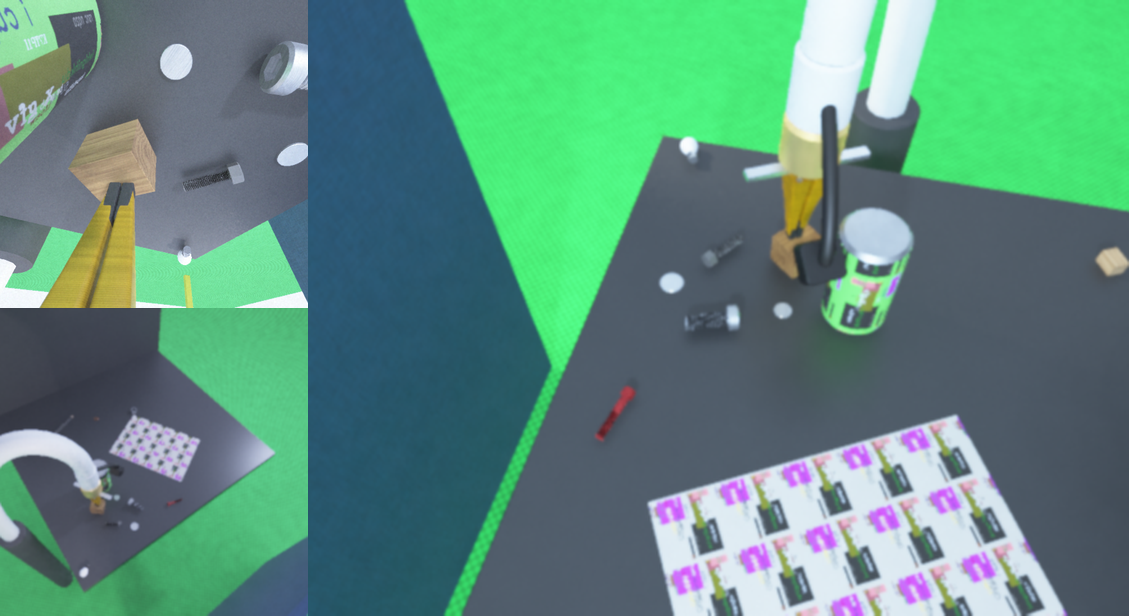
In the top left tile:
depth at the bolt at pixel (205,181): 15.3 centimetres.
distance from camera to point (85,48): 7.4 centimetres.
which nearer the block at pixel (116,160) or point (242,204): The block at pixel (116,160).
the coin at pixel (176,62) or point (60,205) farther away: Point (60,205).
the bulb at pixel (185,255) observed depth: 24.9 centimetres.
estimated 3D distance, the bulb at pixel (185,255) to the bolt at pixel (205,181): 15.3 centimetres.
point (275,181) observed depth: 16.5 centimetres.
